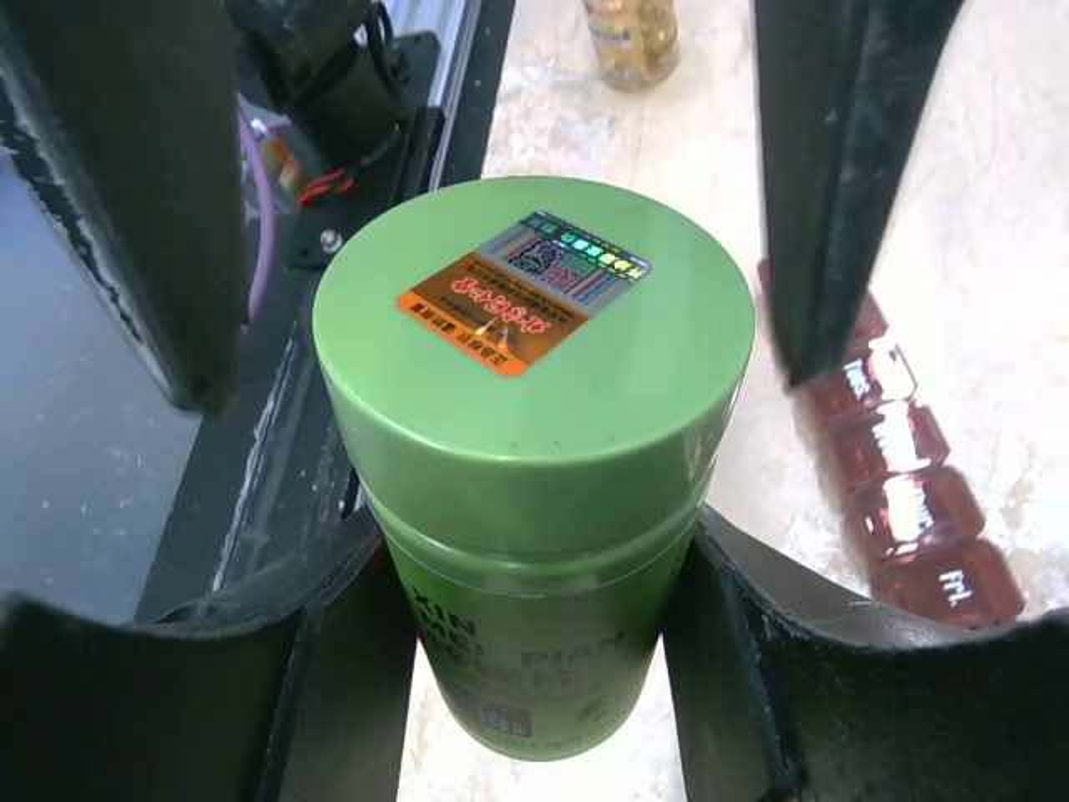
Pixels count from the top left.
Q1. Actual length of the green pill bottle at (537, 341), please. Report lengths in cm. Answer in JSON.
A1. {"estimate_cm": 7.8}

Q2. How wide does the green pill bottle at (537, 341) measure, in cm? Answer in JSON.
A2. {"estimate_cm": 4.6}

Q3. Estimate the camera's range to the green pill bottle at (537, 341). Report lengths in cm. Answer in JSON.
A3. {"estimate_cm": 7.2}

